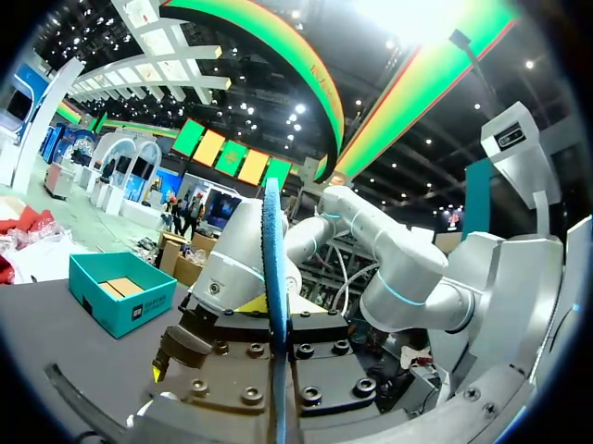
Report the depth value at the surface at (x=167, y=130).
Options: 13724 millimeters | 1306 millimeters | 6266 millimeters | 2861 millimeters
6266 millimeters
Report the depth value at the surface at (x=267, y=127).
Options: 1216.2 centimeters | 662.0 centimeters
662.0 centimeters
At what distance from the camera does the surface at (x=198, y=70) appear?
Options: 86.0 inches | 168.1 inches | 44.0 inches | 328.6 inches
168.1 inches
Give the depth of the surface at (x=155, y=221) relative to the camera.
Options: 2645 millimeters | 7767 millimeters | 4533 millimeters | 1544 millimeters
4533 millimeters
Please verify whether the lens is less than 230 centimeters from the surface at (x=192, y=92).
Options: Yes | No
No
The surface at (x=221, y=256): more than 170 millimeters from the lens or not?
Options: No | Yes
Yes
